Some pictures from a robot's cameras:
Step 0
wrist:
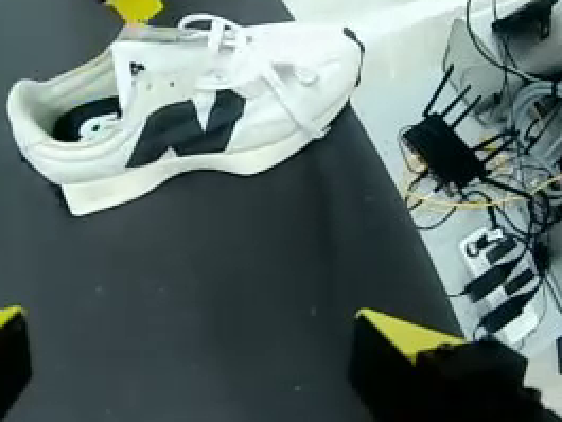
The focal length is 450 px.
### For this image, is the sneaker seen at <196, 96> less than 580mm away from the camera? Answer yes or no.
yes

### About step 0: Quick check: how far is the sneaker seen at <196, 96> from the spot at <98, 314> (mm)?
187

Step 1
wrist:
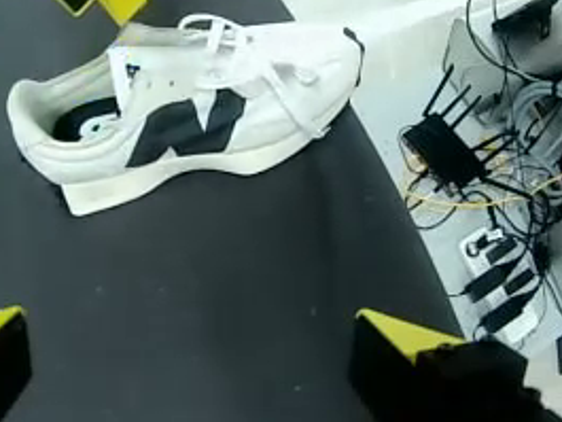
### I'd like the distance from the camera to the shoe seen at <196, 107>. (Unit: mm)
310

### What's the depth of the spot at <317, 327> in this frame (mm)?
317

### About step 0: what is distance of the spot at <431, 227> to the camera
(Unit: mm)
992

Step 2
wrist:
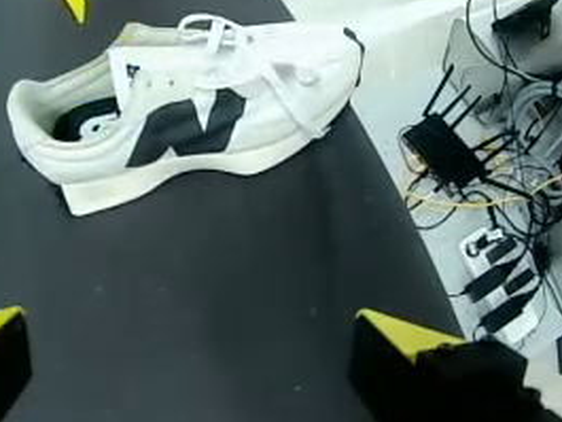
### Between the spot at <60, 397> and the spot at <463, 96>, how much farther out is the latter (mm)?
728

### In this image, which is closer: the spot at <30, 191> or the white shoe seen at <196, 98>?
white shoe seen at <196, 98>

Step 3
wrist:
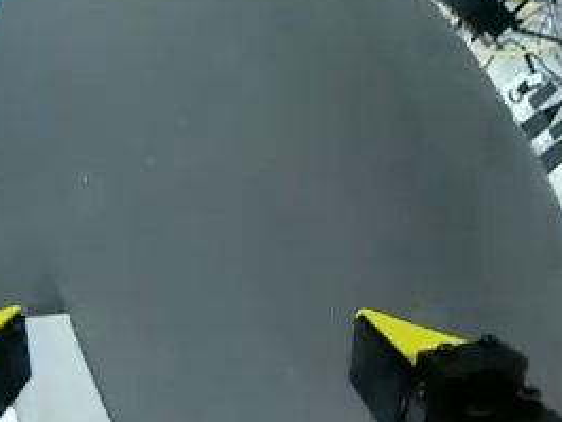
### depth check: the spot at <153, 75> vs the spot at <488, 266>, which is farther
spot at <153, 75>

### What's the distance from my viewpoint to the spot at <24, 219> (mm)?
385

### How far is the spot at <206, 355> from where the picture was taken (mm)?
337

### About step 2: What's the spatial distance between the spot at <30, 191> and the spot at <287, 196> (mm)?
238

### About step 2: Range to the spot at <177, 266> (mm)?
340

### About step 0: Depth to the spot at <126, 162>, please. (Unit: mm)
317

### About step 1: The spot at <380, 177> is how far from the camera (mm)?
359

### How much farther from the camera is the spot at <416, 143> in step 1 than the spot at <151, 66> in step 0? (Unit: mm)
775

